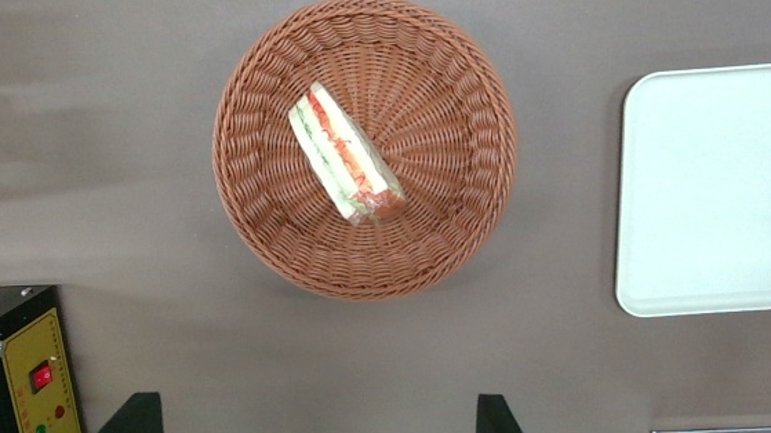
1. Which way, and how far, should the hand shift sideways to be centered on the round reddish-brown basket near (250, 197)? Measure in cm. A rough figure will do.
10 to the left
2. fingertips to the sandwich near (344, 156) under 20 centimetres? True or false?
False
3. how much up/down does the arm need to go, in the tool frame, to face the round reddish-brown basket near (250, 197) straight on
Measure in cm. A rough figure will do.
2 up
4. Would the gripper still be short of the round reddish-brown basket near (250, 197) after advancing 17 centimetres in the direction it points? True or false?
True
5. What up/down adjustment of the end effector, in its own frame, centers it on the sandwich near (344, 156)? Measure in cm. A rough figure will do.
7 up
